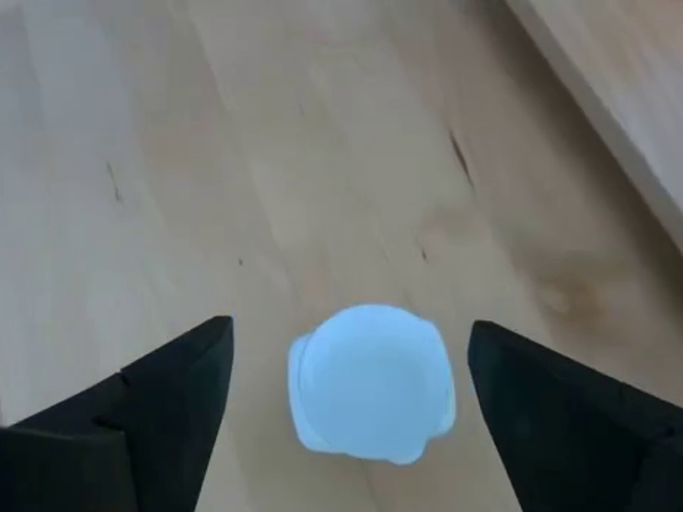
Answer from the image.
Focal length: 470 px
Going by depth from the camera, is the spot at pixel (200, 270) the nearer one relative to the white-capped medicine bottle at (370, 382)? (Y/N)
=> N
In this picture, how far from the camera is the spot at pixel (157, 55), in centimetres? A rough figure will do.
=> 26 centimetres
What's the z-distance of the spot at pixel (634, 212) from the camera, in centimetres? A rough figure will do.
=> 23 centimetres
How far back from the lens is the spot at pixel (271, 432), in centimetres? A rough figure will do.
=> 20 centimetres
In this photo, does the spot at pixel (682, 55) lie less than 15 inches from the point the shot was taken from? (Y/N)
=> Y
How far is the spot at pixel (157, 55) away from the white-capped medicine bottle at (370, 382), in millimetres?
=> 229 millimetres
